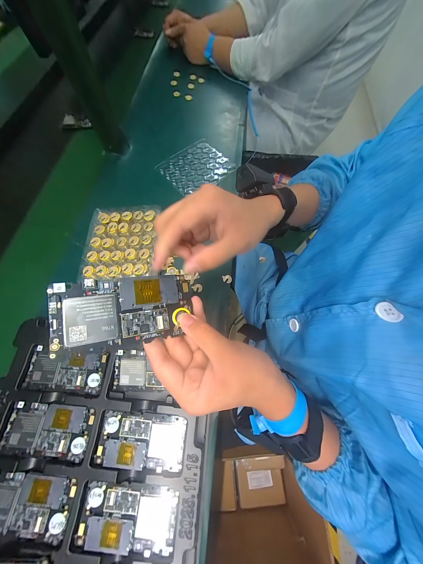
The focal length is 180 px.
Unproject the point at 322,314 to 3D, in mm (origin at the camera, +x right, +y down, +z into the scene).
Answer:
(138, 40, 229)

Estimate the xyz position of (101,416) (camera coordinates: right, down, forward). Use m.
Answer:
(-0.170, 0.209, 0.286)

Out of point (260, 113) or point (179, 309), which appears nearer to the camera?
point (179, 309)

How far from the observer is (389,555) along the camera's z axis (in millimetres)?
189

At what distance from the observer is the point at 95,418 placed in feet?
0.939

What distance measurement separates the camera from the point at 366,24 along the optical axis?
50.5 centimetres

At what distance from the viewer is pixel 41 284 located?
0.389m

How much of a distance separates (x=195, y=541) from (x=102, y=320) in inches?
12.41

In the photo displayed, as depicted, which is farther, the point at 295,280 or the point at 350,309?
the point at 295,280

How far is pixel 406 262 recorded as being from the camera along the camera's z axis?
6.50 inches

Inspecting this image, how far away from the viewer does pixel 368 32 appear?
524 mm

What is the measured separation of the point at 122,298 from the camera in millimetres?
180

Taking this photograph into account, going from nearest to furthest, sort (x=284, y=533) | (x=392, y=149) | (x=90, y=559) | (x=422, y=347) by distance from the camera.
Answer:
(x=422, y=347)
(x=392, y=149)
(x=90, y=559)
(x=284, y=533)

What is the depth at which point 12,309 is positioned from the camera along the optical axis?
1.219ft

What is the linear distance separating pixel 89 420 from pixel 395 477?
37.4cm

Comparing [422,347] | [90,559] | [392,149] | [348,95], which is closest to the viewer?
[422,347]

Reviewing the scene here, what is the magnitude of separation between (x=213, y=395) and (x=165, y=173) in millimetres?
496

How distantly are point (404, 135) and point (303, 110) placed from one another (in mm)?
725

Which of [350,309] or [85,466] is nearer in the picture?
[350,309]

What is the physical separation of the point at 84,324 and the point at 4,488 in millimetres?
320

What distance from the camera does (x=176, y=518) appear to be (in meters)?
0.245

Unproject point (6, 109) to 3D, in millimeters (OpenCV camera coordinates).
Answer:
(-923, -777, 833)

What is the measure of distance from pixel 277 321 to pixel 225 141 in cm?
50.6
